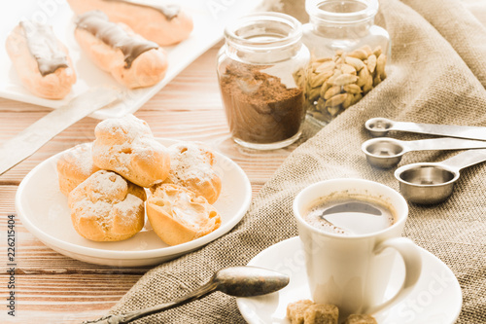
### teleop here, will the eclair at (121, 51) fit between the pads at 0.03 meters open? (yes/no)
no

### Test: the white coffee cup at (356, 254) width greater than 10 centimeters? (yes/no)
no

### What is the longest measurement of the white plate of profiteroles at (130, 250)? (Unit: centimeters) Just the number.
15.3

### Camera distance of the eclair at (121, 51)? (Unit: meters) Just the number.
0.828

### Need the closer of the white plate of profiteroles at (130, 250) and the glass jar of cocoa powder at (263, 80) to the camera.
white plate of profiteroles

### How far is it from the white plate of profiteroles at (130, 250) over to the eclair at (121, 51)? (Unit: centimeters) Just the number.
25.9

